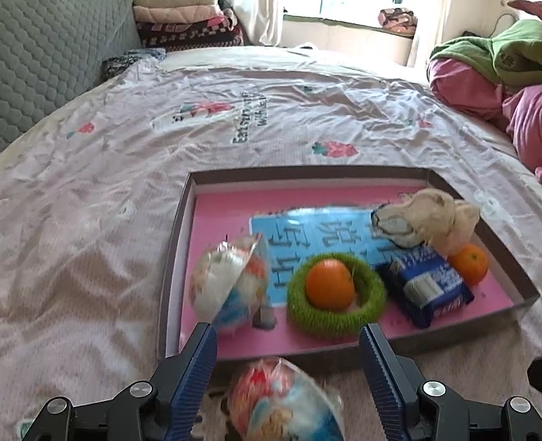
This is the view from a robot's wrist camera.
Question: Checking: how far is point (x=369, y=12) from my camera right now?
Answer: 2.310 m

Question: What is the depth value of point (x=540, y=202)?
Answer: 0.372 m

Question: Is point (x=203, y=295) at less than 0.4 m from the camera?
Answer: Yep

